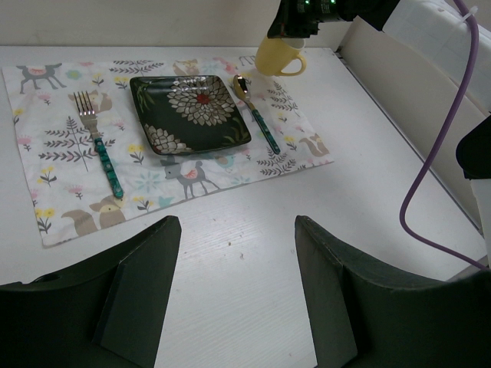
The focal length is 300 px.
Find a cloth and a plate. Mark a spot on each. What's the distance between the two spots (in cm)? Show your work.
Cloth: pixel (75, 205), depth ≈ 43.0 cm
Plate: pixel (188, 114), depth ≈ 58.2 cm
Gap in the image plane ≈ 21.4 cm
Depth gap = 58.2 - 43.0 = 15.2 cm
Straight-line distance = sqrt(gap in the image plane^2 + depth gap^2) = sqrt(21.4^2 + 15.2^2) = 26.2 cm
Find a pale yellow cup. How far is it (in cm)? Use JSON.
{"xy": [277, 53], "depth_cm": 61.4}
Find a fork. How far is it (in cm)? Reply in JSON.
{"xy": [87, 115], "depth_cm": 51.6}
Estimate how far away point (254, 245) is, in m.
0.49
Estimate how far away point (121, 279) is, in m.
0.08
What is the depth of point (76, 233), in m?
0.41
